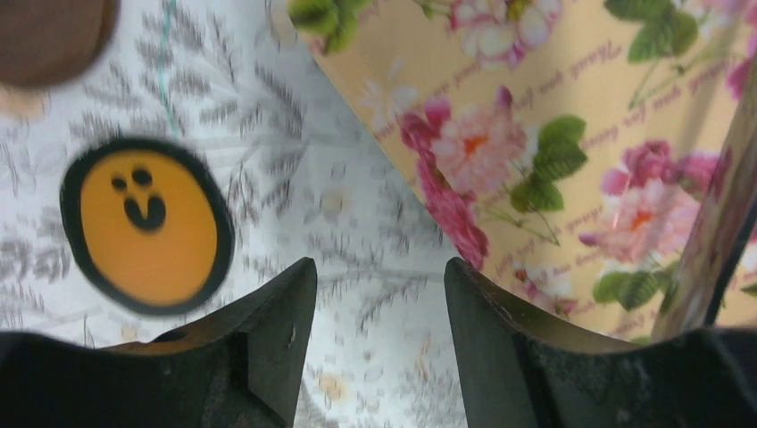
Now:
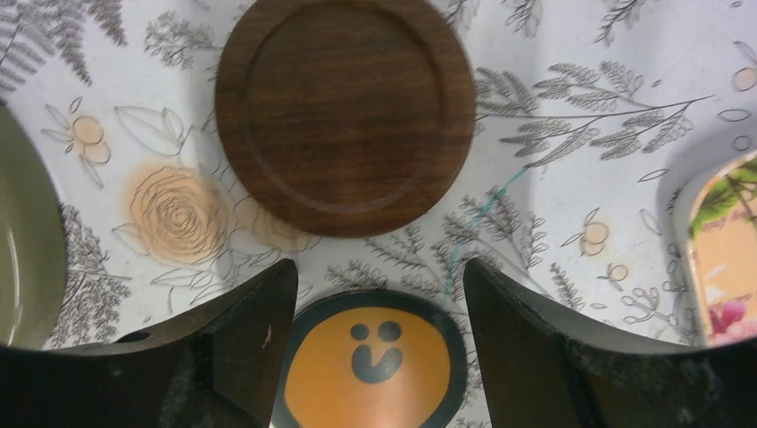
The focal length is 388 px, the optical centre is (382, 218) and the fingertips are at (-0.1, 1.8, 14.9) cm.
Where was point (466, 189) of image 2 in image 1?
[141, 5]
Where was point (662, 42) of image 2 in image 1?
out of view
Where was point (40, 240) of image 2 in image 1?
out of view
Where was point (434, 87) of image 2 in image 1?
out of view
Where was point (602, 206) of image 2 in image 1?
out of view
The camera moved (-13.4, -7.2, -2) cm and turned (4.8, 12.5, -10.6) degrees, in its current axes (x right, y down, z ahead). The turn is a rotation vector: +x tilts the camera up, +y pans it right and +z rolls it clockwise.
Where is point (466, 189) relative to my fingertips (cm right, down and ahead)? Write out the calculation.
Same point in image 1: (141, 5)
Lens distortion: small
With the camera's turn undone = (141, 5) rotated by (-4.8, -12.5, 10.6) degrees = (70, -38)
Shift in x = 70 - 466 = -396 px
Pixels from centre = 70 - 382 = -312 px
Depth = (focal length · move right - pixels from centre · move ahead) / shift = (388 · (-13.4) - (-312) · (-2)) / (-396) = (-5199.2 - 624) / (-396) = -5823.2 / (-396) = 14.7 cm
Right of the camera = (x - centre x) · depth / focal length = (466 - 382) · 14.7 / 388 = 3.2 cm
Down from the camera = (y - centre y) · depth / focal length = (189 - 218) · 14.7 / 388 = -1.1 cm
From the fingertips = (right, down, depth) - fingertips = (3.2, -1.1, 14.7) - (-0.1, 1.8, 14.9) = (3.3, -2.9, -0.2) cm
Between the fingers? no
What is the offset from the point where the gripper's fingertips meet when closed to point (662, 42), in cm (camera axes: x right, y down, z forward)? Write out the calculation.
Same point in image 1: out of view, so can't triangulate
Depth by eye ≈ 13.2 cm
Right of the camera ≈ 9.7 cm
Down from the camera ≈ -6.1 cm
From the fingertips = (right, down, depth) - fingertips = (9.7, -6.1, 13.2) - (-0.1, 1.8, 14.9) = (9.8, -7.9, -1.7) cm
Between the fingers? no
